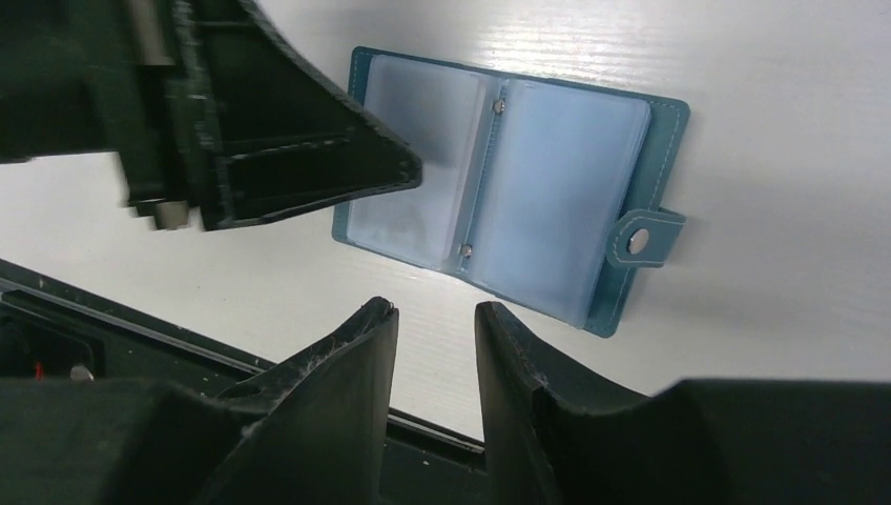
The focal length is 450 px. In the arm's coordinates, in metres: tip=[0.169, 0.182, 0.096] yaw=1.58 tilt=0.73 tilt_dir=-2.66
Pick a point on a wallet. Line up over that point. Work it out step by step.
Wallet: pixel (533, 218)
Spot straight below the gripper: (497, 253)
Gap right in the picture ≈ 0.016 m
Gap up in the picture ≈ 0.018 m
Picture right, in the arm's axes = (cos(yaw), sin(yaw)) = (cos(1.58), sin(1.58)) = (-0.009, 1.000)
Picture up, in the arm's axes = (-sin(yaw), cos(yaw)) = (-1.000, -0.009)
Move = gap right · picture right + gap up · picture up = 0.016 · (-0.009, 1.000) + 0.018 · (-1.000, -0.009) = (-0.018, 0.016) m
Goal = tip + move = (0.169, 0.182) + (-0.018, 0.016) = (0.151, 0.198) m
Length of the move = √((-0.018)² + 0.016²) = 0.024 m
Lined up to begin with (within 0.02 m)? 0.024 ≥ 0.02, so no
